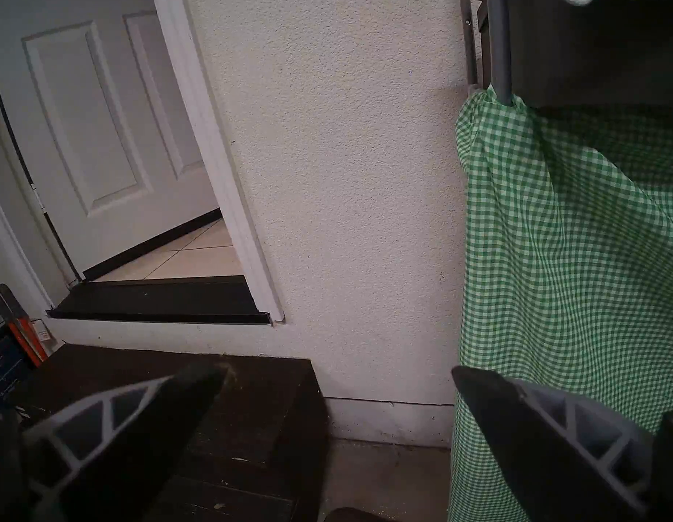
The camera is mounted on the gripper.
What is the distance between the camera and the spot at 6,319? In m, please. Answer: 1.132 m or so.
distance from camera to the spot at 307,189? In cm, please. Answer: It's 62.8 cm away.
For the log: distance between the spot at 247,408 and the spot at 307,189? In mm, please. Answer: About 479 mm apart.
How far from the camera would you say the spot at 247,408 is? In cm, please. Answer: 73.7 cm.
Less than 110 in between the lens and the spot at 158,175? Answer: yep
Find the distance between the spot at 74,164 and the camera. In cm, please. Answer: 106.5 cm.
